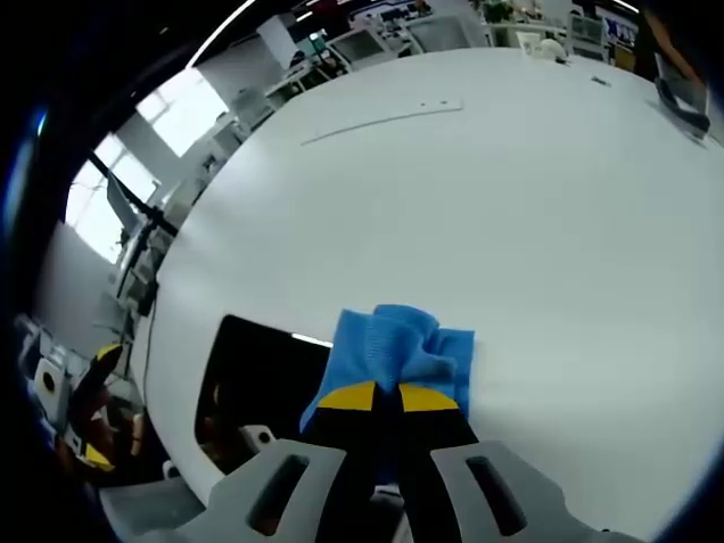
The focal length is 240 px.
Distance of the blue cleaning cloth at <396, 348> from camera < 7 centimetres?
No.
